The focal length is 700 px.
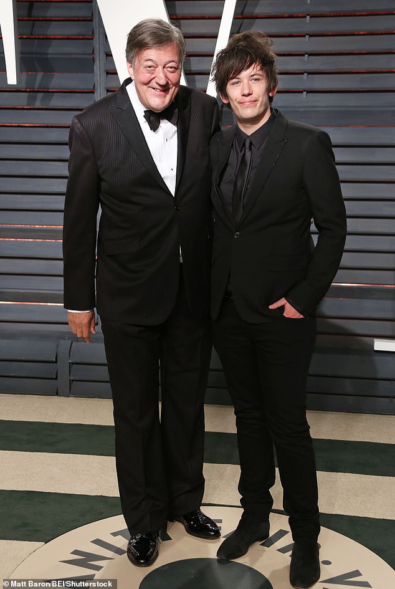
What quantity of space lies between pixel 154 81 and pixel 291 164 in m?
0.53

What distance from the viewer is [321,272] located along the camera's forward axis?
2.22m

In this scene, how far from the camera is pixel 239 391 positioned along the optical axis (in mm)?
2480

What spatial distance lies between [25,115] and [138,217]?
2.39 metres

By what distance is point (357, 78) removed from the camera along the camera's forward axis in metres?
4.10

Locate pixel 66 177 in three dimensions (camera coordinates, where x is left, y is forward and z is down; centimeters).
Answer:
(84, 448, -75)

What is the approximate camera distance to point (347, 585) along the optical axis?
236 centimetres

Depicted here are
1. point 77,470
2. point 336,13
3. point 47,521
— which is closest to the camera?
point 47,521

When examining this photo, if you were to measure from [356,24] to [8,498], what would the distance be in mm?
3196

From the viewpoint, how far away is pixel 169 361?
8.71 feet

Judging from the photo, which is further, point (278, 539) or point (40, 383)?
point (40, 383)

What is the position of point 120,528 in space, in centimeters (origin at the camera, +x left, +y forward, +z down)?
(31, 277, 93)

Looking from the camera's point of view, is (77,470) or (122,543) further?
(77,470)

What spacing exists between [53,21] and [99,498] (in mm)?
2922

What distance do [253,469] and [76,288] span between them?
3.03 feet

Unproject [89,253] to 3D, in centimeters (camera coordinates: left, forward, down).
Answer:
(39, 249, -15)

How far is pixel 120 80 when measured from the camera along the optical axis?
164 inches

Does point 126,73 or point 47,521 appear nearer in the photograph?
point 47,521

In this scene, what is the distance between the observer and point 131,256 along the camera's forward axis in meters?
2.43

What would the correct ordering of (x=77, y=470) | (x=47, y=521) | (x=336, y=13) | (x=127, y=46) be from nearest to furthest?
(x=127, y=46)
(x=47, y=521)
(x=77, y=470)
(x=336, y=13)

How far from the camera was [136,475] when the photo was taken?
259 centimetres

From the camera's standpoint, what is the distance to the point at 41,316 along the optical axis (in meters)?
4.57

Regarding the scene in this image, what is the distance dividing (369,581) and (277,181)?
140cm
